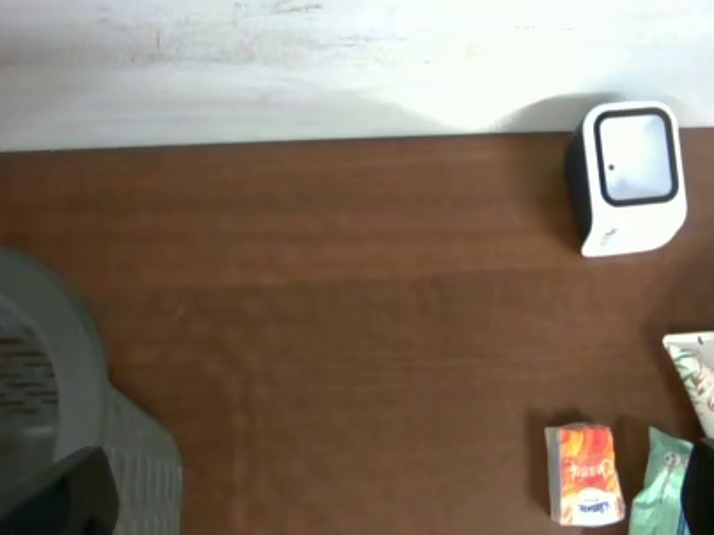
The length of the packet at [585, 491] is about 3 inches.
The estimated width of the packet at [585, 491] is 2 inches.
